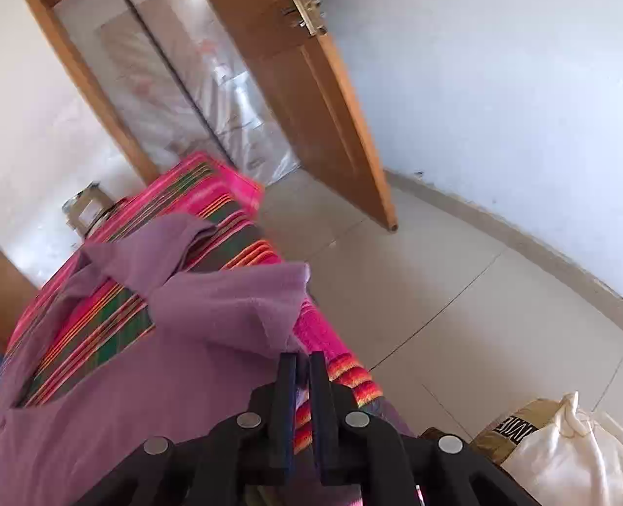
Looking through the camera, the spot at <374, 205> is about 47.5 inches away.
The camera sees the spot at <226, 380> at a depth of 6.5 inches.
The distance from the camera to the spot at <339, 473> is 2.4 inches.
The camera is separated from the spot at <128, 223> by 20.2 inches.
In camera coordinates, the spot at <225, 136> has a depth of 67.4 inches.
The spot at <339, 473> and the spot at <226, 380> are 4.9 inches apart.
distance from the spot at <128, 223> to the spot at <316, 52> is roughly 28.8 inches
